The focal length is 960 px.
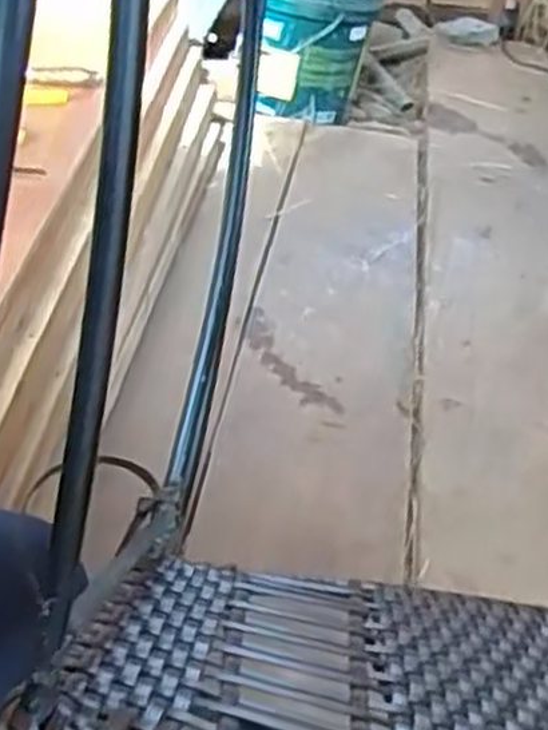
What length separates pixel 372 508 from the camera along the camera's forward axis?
4.063 ft

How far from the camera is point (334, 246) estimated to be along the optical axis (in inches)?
67.12

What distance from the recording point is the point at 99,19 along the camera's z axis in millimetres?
1231

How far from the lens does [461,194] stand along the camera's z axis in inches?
75.00

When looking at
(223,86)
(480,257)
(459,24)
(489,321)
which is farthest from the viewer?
(459,24)

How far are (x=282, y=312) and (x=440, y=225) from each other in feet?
1.600

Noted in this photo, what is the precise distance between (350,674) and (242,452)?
90.1 cm

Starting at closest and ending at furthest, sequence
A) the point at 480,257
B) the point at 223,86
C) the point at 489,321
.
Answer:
the point at 489,321 → the point at 480,257 → the point at 223,86

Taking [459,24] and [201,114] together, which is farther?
[459,24]

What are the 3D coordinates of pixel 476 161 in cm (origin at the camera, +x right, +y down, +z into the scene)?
(41.1, -41.5, 200.7)

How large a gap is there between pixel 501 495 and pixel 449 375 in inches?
8.21

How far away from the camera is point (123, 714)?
0.995 ft

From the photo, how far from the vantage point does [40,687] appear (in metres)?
0.284

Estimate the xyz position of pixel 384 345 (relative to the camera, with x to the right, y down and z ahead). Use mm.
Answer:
(165, -28, 1469)

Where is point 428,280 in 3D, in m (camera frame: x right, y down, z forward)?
(0.262, -0.144, 1.671)

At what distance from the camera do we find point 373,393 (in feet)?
4.487

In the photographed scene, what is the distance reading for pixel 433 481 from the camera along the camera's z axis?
127.0 cm

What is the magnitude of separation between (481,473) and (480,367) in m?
0.198

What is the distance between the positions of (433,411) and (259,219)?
615 mm

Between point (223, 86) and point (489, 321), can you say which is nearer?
point (489, 321)

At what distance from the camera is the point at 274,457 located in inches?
50.07

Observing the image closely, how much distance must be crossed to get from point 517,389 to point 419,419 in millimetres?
161

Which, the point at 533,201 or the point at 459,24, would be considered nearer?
the point at 533,201
